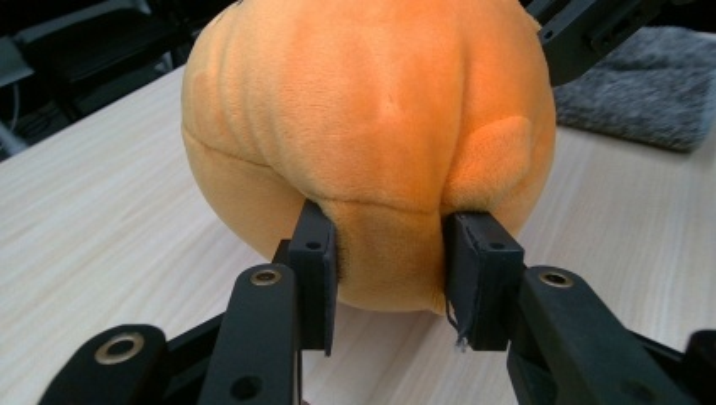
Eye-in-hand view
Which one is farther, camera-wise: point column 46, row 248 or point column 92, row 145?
Probably point column 92, row 145.
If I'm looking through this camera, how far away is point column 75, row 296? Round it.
Estimated at 0.21 m.
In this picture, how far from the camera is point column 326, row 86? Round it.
The camera is 0.08 m from point column 326, row 86.
